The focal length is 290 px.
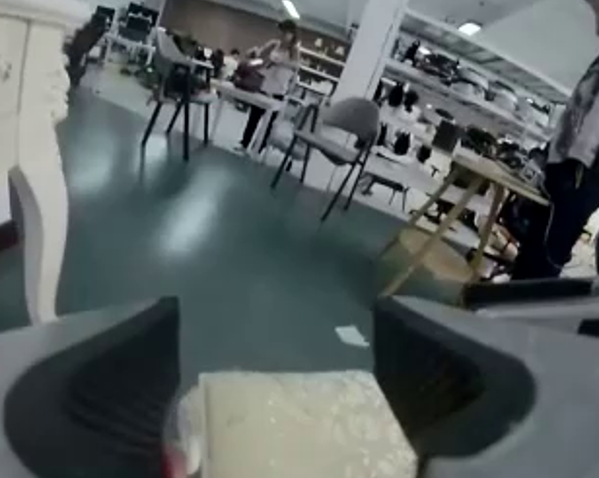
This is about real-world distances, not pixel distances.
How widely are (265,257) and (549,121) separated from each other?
2549mm

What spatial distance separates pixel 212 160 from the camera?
6.759 feet

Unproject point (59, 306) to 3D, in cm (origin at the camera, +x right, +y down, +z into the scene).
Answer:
(-65.3, 22.3, 69.8)

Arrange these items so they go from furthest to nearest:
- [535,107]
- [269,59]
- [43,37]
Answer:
[269,59], [535,107], [43,37]

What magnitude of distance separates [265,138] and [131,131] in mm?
1346

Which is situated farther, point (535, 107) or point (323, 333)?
point (535, 107)

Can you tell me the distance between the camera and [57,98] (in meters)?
0.303

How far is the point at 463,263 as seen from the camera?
50.25 inches

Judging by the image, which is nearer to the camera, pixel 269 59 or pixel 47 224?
pixel 47 224

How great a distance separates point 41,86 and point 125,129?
2079mm

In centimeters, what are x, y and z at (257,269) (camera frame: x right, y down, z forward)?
(-17.0, 12.6, 123.1)

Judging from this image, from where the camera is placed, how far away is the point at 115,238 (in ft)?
3.377

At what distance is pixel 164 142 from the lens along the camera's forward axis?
6.606 feet

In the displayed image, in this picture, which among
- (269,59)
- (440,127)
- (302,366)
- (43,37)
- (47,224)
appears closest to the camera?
(43,37)

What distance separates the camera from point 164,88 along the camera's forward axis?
157.9cm

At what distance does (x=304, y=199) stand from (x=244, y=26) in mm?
4711

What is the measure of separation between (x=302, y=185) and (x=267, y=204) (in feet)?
1.957

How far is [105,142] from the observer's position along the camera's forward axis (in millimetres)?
1651

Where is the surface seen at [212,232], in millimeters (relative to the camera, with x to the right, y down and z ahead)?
(-393, -23, 1328)

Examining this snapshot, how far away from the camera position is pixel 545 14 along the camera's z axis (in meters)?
2.185

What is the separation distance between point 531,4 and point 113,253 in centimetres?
438.3

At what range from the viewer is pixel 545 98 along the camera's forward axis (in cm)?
226.5

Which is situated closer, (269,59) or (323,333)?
(323,333)
